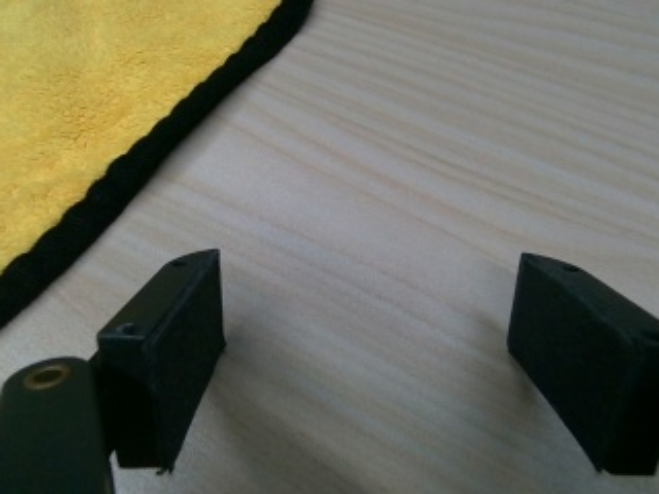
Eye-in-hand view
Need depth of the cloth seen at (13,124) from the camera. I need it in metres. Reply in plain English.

It's roughly 0.134 m from the lens.

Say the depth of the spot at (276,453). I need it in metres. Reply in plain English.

That's 0.095 m.

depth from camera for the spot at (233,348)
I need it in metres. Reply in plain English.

I'd say 0.106 m.

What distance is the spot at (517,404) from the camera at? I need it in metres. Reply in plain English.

Maybe 0.101 m.

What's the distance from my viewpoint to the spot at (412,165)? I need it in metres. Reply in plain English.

It's roughly 0.135 m from the lens.

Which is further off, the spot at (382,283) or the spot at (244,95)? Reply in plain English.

My answer is the spot at (244,95).

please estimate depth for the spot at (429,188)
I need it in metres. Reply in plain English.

The camera is 0.131 m from the spot at (429,188).

